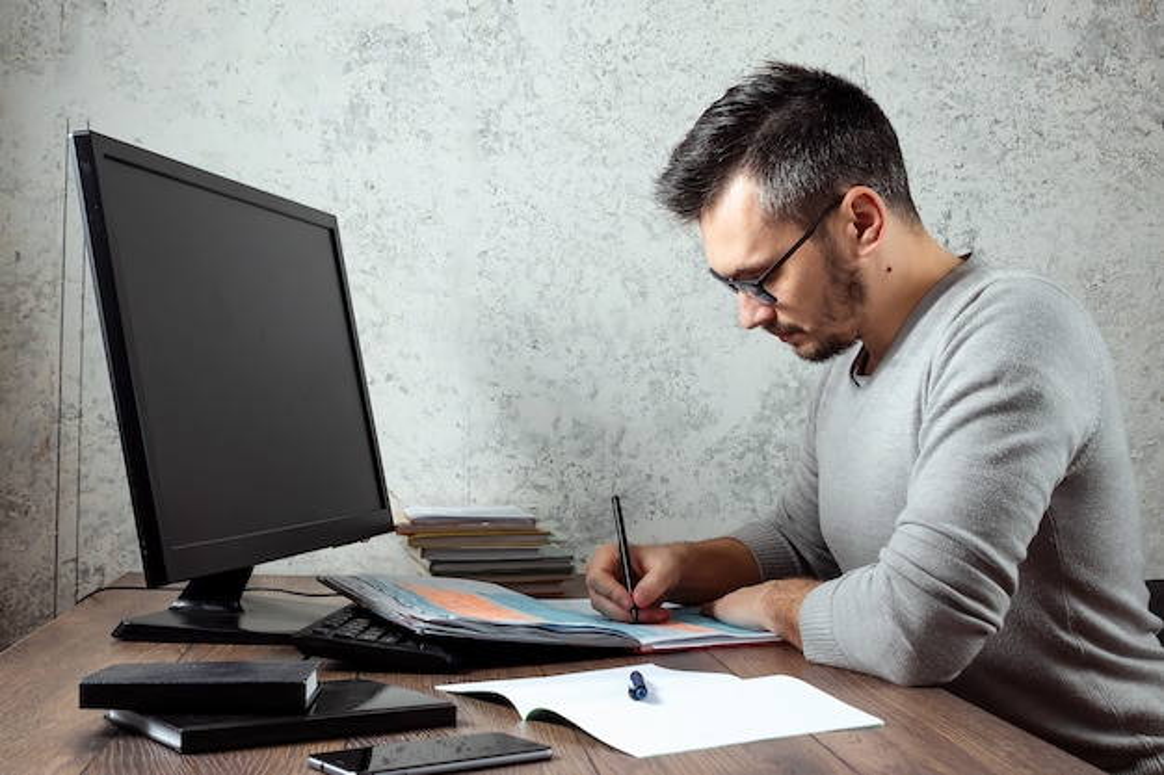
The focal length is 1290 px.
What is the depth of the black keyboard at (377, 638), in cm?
143.8
